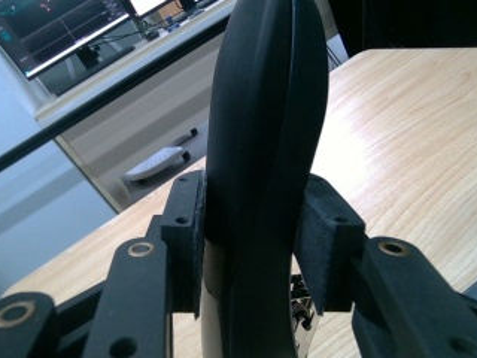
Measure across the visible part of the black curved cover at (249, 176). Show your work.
Actual size ≈ 2.8 cm
Edge pixels: (207, 172), (306, 183)
Apparent size = sqrt((306 - 207)^2 + (183 - 172)^2) = 100 px
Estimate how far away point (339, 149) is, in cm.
41.6
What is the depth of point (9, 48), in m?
1.559
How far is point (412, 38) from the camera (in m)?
1.281
